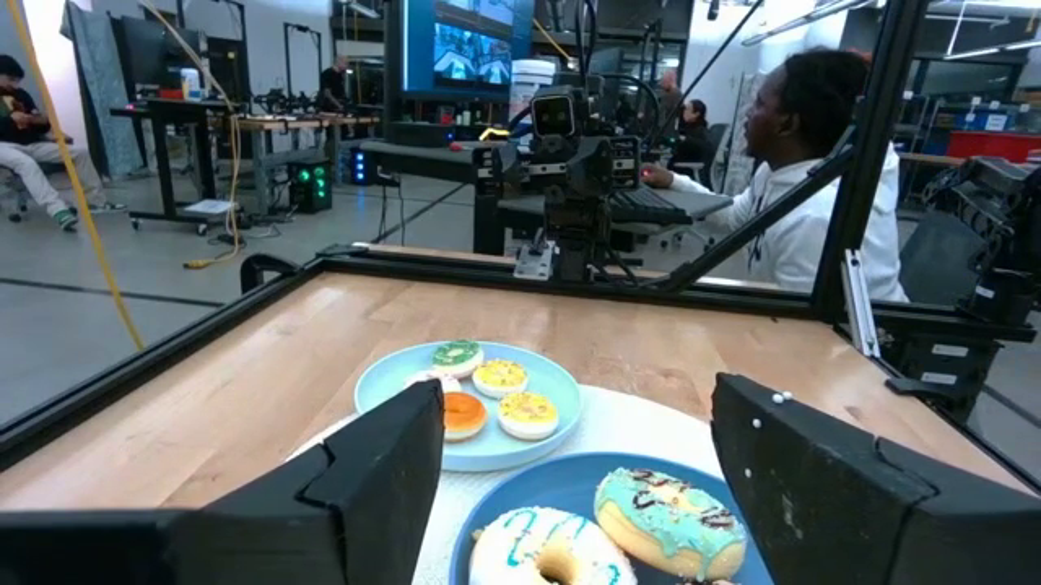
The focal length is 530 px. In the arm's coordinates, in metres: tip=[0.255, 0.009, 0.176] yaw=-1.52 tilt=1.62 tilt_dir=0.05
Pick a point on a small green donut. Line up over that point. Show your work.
Small green donut: at (457, 353)
Where the gripper would land: below the picture
Gap right in the picture ≈ -0.062 m
Gap up in the picture ≈ 0.361 m
Picture right, in the arm's axes = (cos(yaw), sin(yaw)) = (cos(-1.52), sin(-1.52)) = (0.051, -0.999)
Picture up, in the arm's axes = (-sin(yaw), cos(yaw)) = (0.999, 0.051)
Move = gap right × picture right + gap up × picture up = -0.062 × (0.051, -0.999) + 0.361 × (0.999, 0.051) = (0.357, 0.080) m
Goal = tip + move = (0.255, 0.009) + (0.357, 0.080) = (0.612, 0.089) m
Distance to move = √(0.357² + 0.080²) = 0.366 m
Lined up before moving (within 0.02 m)? 0.366 ≥ 0.02, so no
